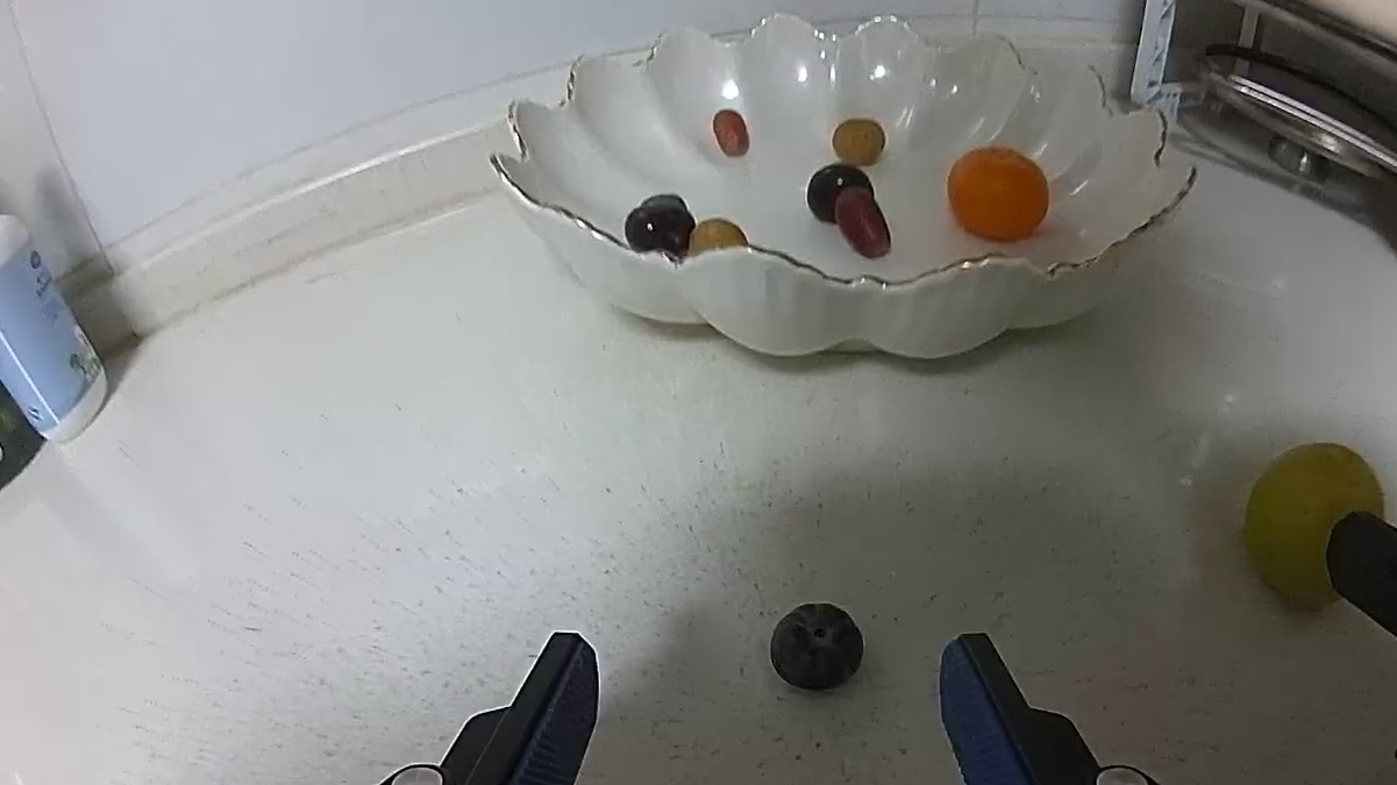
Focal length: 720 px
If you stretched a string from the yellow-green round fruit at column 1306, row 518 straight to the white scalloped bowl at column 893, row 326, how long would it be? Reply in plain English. distance from the yellow-green round fruit to the white scalloped bowl is roughly 13.4 centimetres
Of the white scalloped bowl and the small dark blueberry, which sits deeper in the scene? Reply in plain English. Checking the white scalloped bowl against the small dark blueberry, the farther from the camera turns out to be the white scalloped bowl.
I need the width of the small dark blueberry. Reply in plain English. The width of the small dark blueberry is 2.4 centimetres.
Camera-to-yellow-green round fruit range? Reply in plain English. The yellow-green round fruit has a depth from the camera of 15.9 centimetres.
